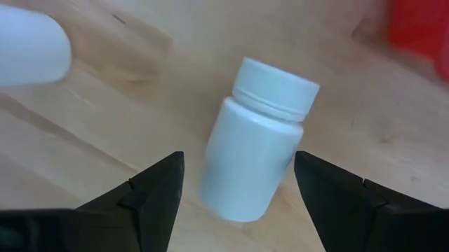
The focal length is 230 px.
| true width of the cap at 276,92 | 0.7 inches |
| length of the cap at 276,92 | 1.3 inches |
| the bottle at 256,135 longest visible dimension | 2.7 inches |
| gripper opening for the bottle at 256,135 | 1.5 inches |
| Distance (the cap at 276,92, the bottle at 256,135) | 0.8 inches |
| the bottle at 256,135 observed depth | 3.7 inches |
